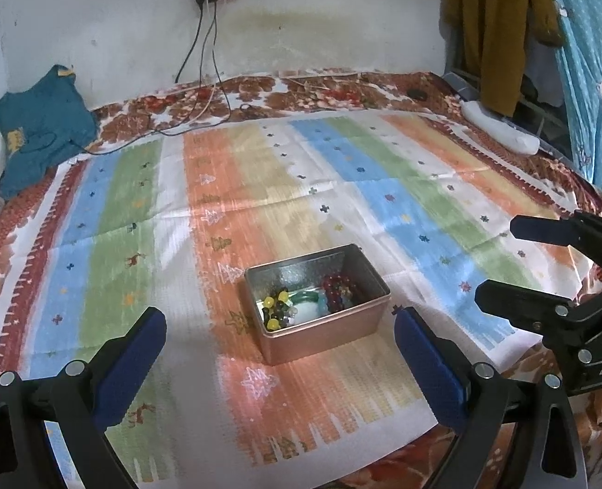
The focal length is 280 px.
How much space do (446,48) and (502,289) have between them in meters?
1.610

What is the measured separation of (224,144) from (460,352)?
707 millimetres

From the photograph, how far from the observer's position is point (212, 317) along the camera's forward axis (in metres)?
0.321

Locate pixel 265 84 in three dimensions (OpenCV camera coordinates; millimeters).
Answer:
(-127, -614, 960)

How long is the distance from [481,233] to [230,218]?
47.2 centimetres

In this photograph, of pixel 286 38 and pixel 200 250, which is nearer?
pixel 200 250

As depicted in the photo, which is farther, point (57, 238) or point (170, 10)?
point (170, 10)

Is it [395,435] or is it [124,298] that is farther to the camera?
[124,298]

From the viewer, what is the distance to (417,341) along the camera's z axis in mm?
93

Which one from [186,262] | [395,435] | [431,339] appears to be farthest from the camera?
[186,262]

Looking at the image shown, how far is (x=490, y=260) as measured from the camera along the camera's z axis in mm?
420

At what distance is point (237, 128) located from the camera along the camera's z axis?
74.4 centimetres

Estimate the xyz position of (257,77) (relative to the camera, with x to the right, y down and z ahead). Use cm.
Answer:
(-16.3, -66.0, 97.5)

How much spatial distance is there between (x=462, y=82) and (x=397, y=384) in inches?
56.79

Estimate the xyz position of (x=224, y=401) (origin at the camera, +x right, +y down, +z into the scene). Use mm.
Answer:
(-74, 159, 246)

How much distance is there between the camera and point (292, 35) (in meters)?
0.926

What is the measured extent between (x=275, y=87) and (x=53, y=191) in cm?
84.2

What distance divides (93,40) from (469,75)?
66.99 inches

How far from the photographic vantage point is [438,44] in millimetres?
1080

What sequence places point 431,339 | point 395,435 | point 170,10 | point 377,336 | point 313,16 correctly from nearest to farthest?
point 431,339 → point 395,435 → point 377,336 → point 170,10 → point 313,16

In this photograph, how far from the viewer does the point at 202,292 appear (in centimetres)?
34.8

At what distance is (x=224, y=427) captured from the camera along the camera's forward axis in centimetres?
22.5

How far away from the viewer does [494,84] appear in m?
0.843
